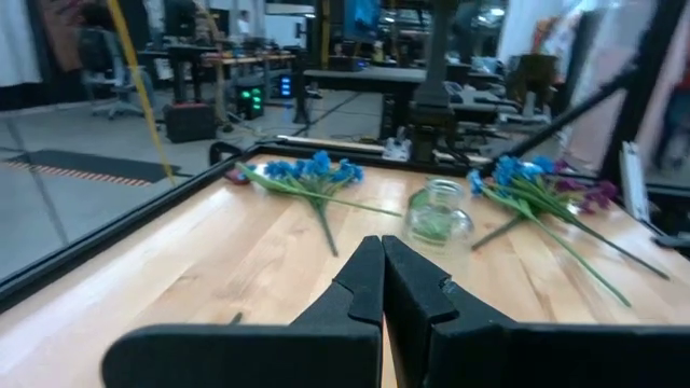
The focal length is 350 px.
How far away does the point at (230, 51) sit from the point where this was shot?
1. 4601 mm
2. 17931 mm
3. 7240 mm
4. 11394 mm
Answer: 1. 4601 mm
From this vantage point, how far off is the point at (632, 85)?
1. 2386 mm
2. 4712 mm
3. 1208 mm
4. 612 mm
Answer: 4. 612 mm
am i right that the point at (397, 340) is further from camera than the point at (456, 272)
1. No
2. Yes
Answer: 1. No
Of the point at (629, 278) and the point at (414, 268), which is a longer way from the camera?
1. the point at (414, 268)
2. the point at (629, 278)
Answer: 2. the point at (629, 278)
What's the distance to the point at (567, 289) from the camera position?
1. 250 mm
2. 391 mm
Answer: 2. 391 mm
